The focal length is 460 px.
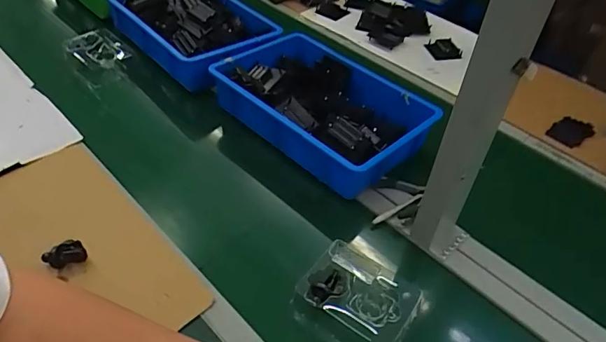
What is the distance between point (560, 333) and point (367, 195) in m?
0.367

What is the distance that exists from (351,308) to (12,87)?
0.894 meters

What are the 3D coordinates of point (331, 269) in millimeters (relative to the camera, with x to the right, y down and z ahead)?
(43, 150, 695)

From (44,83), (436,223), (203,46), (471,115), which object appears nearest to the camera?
(471,115)

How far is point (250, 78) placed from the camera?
931 millimetres

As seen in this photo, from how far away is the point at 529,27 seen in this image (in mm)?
516

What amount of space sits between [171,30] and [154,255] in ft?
1.922

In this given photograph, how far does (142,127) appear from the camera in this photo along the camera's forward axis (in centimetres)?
103.0

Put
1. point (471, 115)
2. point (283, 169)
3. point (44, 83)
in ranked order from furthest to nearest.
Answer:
1. point (44, 83)
2. point (283, 169)
3. point (471, 115)

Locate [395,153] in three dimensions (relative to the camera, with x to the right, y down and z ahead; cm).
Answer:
(16.8, -3.1, 83.0)

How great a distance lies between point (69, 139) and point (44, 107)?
124 mm

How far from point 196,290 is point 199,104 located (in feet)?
1.666

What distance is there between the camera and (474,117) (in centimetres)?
60.7

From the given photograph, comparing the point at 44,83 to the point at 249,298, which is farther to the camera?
the point at 44,83

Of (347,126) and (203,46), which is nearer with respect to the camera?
(347,126)

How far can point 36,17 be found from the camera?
4.440ft

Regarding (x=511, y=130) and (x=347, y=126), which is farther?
(x=511, y=130)

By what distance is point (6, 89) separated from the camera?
3.344 feet

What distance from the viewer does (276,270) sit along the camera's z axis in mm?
783

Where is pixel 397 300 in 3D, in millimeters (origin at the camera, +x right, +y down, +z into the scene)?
(137, 186, 658)

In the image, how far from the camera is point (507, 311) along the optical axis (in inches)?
27.29

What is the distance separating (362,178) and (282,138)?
0.595ft

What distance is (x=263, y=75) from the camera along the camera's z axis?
990mm
